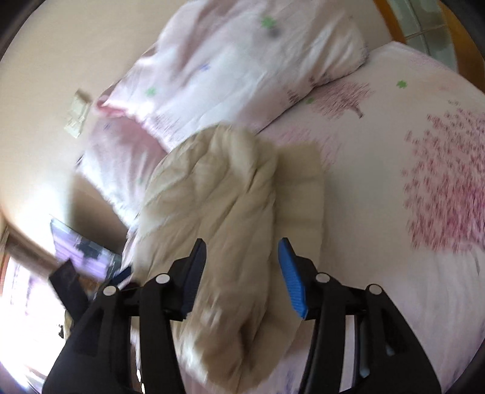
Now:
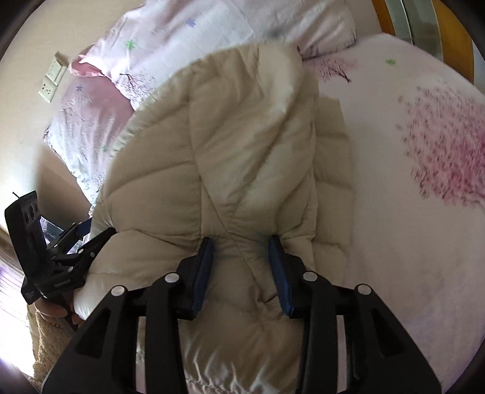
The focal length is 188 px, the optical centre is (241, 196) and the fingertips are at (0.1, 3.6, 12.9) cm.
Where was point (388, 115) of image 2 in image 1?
[395, 159]
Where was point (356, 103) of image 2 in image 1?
[366, 145]
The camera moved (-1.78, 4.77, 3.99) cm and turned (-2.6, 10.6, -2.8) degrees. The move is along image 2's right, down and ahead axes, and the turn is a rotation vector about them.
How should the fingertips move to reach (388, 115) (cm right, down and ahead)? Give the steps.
In image 1: (395, 159)
Lens distortion: too large to triangulate
Depth by eye ≈ 14.7 cm
Right of the camera ≈ 16.7 cm
Down from the camera ≈ -9.2 cm
Offset = (right, down, depth) - fingertips = (16.7, -9.2, 14.7) - (0.1, 3.6, 12.9) = (16.6, -12.8, 1.8) cm
Is that point where the fingertips would close? no
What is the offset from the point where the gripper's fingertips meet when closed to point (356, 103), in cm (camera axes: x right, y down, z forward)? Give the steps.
In image 1: (366, 145)
Lens distortion: too large to triangulate
Depth by eye ≈ 17.9 cm
Right of the camera ≈ 14.4 cm
Down from the camera ≈ -11.7 cm
Offset = (right, down, depth) - fingertips = (14.4, -11.7, 17.9) - (0.1, 3.6, 12.9) = (14.3, -15.3, 5.0) cm
Is that point where the fingertips would close? no
